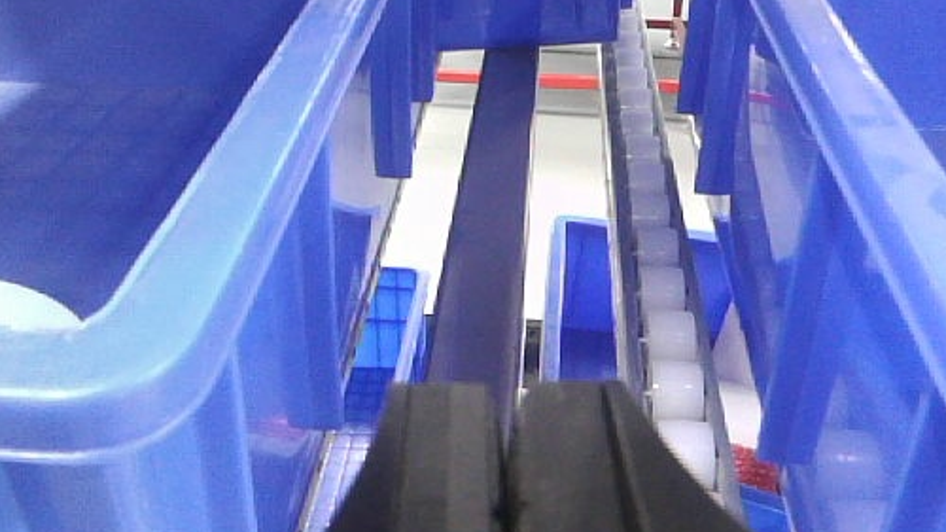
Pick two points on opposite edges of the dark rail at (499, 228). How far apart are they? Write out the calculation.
Actual size ≈ 4.0 cm
Endpoints: (451, 221), (526, 232)
Apparent size = sqrt((526 - 451)^2 + (232 - 221)^2) = 76 px
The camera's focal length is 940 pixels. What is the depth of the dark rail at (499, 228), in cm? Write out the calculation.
Distance = focal length * actual size / apparent size = 940 * 4.0 / 76 = 49.5 cm
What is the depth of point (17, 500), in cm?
17.4
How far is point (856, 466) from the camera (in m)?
0.28
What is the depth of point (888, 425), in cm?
24.6
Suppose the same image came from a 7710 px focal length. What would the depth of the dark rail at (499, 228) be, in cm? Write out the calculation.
Distance = focal length * actual size / apparent size = 7710 * 4.0 / 76 = 405.8 cm
